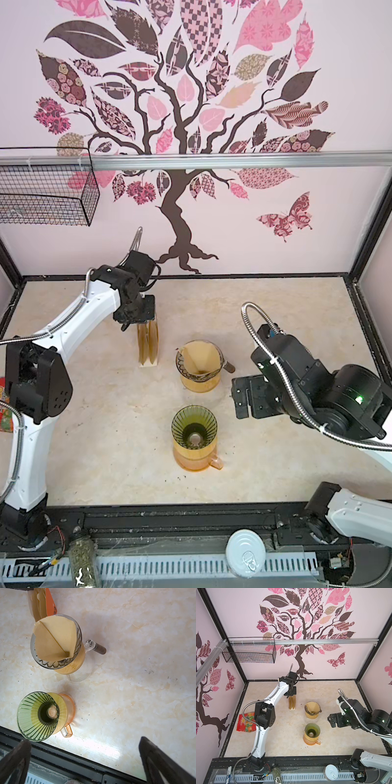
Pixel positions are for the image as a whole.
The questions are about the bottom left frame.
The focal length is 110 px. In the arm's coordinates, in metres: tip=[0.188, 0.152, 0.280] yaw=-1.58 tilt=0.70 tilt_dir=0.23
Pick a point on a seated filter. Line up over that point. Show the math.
Seated filter: at (54, 639)
Where the gripper would land: (99, 716)
Gap right in the picture ~ -0.089 m
Gap up in the picture ~ 0.171 m
Picture right, in the arm's axes = (cos(yaw), sin(yaw)) = (cos(-1.58), sin(-1.58)) = (-0.009, -1.000)
Picture up, in the arm's axes = (-sin(yaw), cos(yaw)) = (1.000, -0.009)
Move = gap right * picture right + gap up * picture up = -0.089 * (-0.009, -1.000) + 0.171 * (1.000, -0.009) = (0.172, 0.087) m
Goal = tip + move = (0.188, 0.152) + (0.172, 0.087) = (0.360, 0.239) m
Length of the move = sqrt(0.172**2 + 0.087**2) = 0.193 m
Lined up already (within 0.02 m)? 0.193 >= 0.02, so no
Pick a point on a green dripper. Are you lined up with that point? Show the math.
Green dripper: at (37, 716)
Where the gripper would land: (99, 716)
Gap right in the picture ~ -0.153 m
Gap up in the picture ~ 0.006 m
Picture right, in the arm's axes = (cos(yaw), sin(yaw)) = (cos(-1.58), sin(-1.58)) = (-0.009, -1.000)
Picture up, in the arm's axes = (-sin(yaw), cos(yaw)) = (1.000, -0.009)
Move = gap right * picture right + gap up * picture up = -0.153 * (-0.009, -1.000) + 0.006 * (1.000, -0.009) = (0.007, 0.153) m
Goal = tip + move = (0.188, 0.152) + (0.007, 0.153) = (0.195, 0.305) m
Length of the move = sqrt(0.007**2 + 0.153**2) = 0.153 m
Lined up (within 0.02 m)? 0.153 >= 0.02, so no
